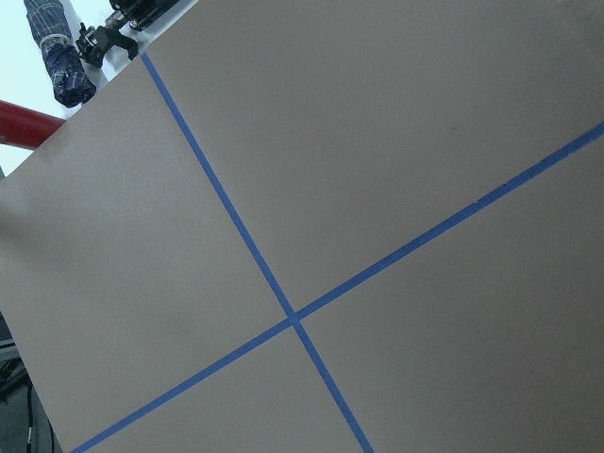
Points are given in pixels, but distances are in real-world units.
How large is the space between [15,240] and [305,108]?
0.483m

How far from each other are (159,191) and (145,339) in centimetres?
19.5

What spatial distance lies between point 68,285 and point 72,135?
0.699ft

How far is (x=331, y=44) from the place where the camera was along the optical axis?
0.500 metres

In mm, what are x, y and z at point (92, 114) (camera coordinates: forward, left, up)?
(611, 292, 160)

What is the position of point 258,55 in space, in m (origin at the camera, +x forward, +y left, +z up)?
(0.529, 0.053, 0.210)

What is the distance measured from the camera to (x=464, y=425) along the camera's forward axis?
0.448 m

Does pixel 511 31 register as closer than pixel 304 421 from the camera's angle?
Yes

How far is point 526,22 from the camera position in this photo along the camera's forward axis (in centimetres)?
43.5

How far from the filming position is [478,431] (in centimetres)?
44.4

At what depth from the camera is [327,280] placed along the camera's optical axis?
19.59 inches

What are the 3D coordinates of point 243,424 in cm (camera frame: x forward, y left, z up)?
(53.0, 7.1, -23.5)

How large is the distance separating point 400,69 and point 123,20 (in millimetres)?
447

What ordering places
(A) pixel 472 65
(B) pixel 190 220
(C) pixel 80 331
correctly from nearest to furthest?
(A) pixel 472 65, (B) pixel 190 220, (C) pixel 80 331

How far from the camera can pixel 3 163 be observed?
751mm

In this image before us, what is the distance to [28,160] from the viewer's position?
648 millimetres

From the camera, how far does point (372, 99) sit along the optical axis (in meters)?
0.484

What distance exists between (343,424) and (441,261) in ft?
0.690

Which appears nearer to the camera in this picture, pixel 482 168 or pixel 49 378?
pixel 482 168

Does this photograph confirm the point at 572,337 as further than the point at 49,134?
No

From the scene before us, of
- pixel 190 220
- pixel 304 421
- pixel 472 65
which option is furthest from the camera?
pixel 190 220

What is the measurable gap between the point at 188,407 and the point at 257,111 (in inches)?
14.90

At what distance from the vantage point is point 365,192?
485 mm
